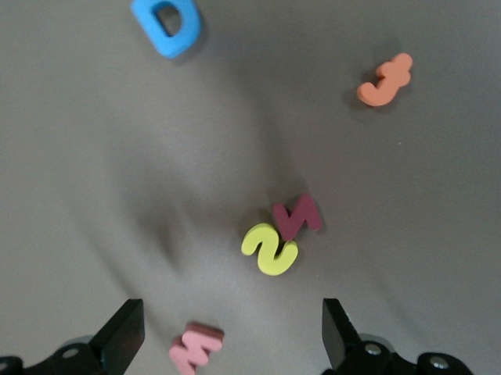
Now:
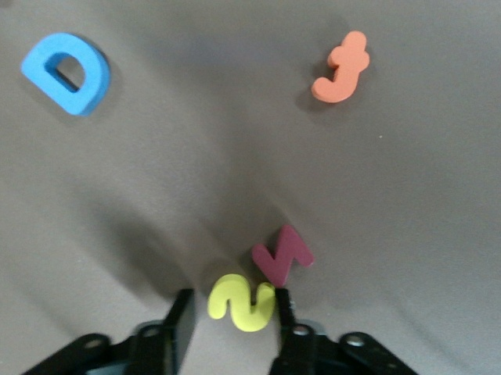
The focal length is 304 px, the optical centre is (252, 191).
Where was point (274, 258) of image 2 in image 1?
[289, 217]
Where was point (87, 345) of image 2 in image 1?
on the gripper
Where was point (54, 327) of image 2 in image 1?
[90, 228]
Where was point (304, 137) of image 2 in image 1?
[341, 126]
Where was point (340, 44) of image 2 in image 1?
[391, 61]
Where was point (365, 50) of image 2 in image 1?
[409, 70]
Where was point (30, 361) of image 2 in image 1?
[63, 251]
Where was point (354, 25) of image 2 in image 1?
[405, 48]
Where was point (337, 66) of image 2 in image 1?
[383, 77]
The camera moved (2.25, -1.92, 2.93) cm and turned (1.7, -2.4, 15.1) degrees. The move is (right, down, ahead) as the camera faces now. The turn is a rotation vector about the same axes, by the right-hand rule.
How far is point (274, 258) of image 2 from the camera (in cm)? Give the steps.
In image 1: (289, 217)
Lens distortion: small
With the camera's turn undone = (289, 217) rotated by (-1.7, 2.4, -15.1) degrees = (309, 214)
Shift in y = 214 - 258 = -44 px
Pixels from centre = 214 - 191 = 23 px
Depth = (focal length * move down - pixels from centre * move ahead) / shift = (304 * (-1.92) - 23 * 2.93) / (-44) = (-583.68 - 67.39) / (-44) = -651.07 / (-44) = 14.8 cm
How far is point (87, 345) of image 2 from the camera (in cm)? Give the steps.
In image 1: it moves with the camera, so can't triangulate
Estimated depth: about 10.4 cm
